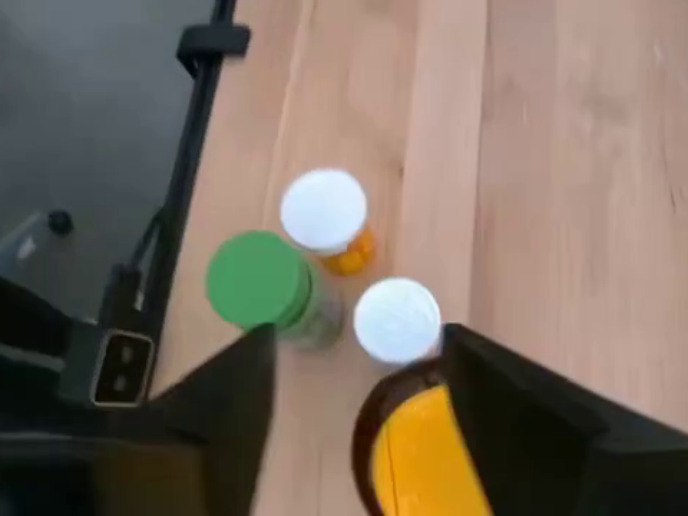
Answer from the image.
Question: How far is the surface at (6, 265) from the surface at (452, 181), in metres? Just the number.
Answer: 1.448

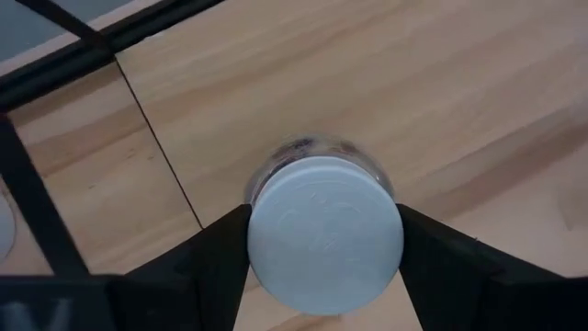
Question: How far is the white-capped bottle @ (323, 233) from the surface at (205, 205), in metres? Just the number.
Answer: 0.169

